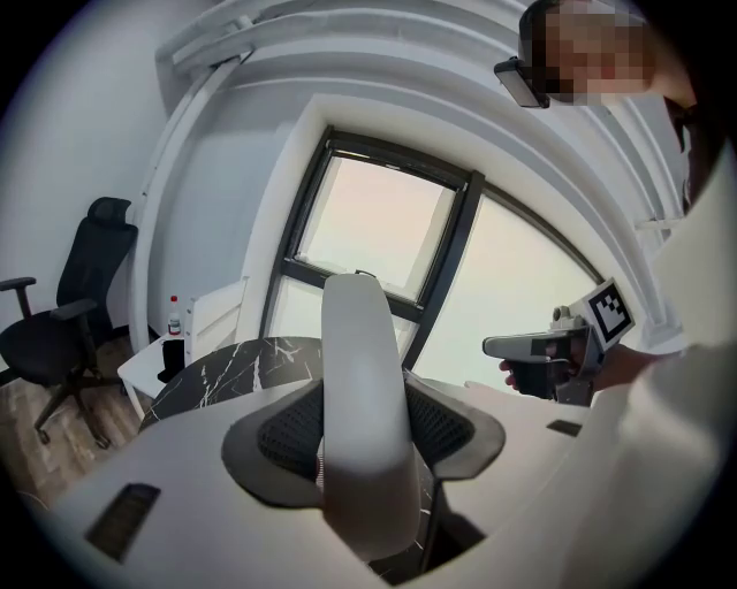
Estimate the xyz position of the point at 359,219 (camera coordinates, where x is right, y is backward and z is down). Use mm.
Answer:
(-40, -976, -451)

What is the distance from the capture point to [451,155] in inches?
29.62

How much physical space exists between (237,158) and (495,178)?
1397mm

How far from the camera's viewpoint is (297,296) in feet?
3.493

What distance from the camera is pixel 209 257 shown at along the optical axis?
2.281ft

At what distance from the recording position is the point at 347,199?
961 mm

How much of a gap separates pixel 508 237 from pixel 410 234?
66.1 cm

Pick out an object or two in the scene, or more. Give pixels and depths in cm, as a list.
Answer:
- white handset (363, 403): 8.4 cm

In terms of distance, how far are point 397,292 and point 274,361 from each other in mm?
763

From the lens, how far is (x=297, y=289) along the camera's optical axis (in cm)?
105.6

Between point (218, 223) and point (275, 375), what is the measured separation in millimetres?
798

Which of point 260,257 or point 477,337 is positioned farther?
point 477,337

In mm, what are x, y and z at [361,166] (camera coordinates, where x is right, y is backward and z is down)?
(-34, -916, -788)

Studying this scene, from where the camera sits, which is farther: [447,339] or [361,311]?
[447,339]

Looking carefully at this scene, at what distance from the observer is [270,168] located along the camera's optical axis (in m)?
0.613

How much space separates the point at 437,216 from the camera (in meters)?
0.934

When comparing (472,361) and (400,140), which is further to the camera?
(472,361)

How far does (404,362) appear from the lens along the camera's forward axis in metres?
0.969
